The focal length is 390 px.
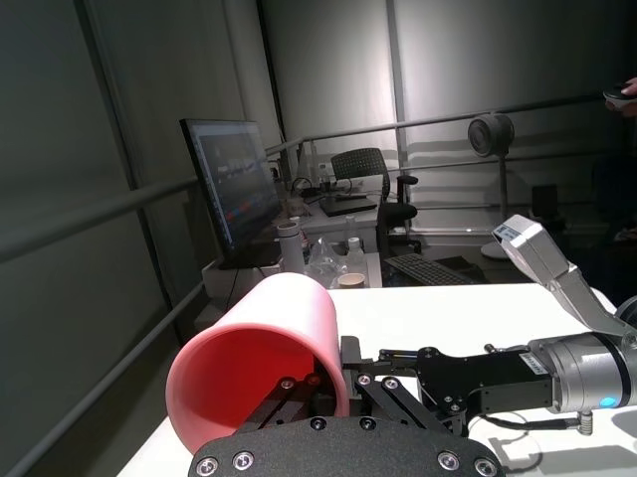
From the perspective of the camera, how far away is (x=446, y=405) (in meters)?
0.28

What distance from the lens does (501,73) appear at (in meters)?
3.00

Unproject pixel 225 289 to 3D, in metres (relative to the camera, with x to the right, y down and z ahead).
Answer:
(-0.290, 0.167, 1.260)

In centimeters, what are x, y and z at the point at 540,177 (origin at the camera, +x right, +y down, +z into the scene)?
(184.7, -49.7, 316.6)

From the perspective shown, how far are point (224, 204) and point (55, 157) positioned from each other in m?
0.45

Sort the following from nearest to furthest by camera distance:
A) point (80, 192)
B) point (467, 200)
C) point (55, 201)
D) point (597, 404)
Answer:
point (597, 404) → point (55, 201) → point (80, 192) → point (467, 200)

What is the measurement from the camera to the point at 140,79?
1416 mm

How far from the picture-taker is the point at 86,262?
3.480 feet

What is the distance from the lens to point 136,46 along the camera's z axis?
140.8 cm

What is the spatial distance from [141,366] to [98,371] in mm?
224

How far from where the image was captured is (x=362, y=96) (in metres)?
3.37

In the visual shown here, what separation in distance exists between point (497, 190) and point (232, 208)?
285.6 centimetres

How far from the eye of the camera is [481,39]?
295.5 cm

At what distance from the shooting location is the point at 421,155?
3.43 metres

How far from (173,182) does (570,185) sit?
315.4cm

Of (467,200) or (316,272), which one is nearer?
(316,272)

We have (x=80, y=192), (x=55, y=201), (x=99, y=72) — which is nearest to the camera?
(x=55, y=201)

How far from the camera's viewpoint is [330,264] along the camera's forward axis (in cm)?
122.2

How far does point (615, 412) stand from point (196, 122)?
3.188ft

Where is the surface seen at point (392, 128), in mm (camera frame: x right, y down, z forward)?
(676, -955, 3399)

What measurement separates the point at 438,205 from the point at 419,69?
1.17 metres

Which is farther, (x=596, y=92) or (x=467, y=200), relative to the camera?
(x=467, y=200)

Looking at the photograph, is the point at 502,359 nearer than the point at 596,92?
Yes
